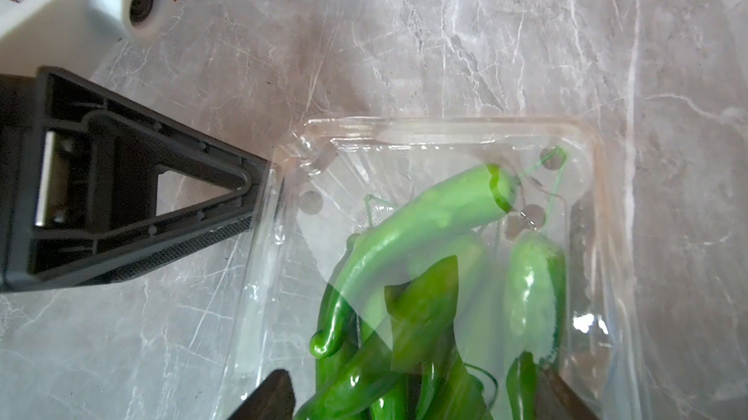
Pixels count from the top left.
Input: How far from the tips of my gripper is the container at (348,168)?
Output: 137 millimetres
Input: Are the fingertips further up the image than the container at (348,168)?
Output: no
